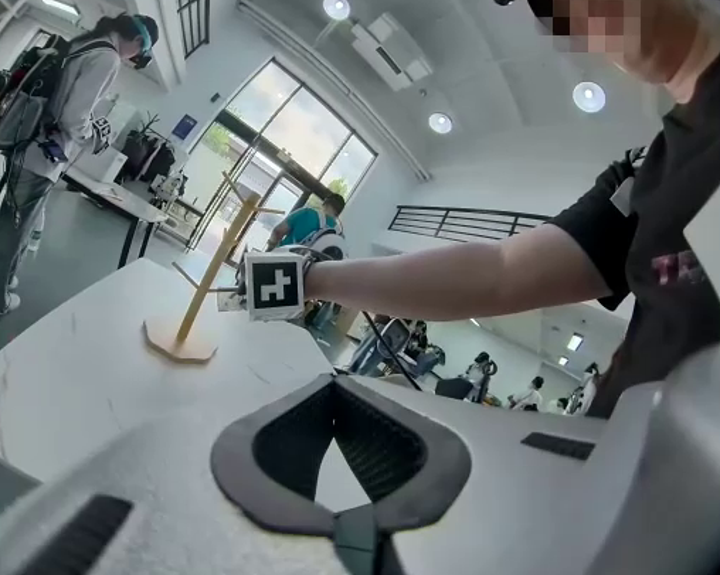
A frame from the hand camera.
Q: Locate the mug tree and estimate the distance from the camera (feet).
A: (x=209, y=285), 1.2 feet
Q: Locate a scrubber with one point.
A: This photo doesn't show any scrubber.
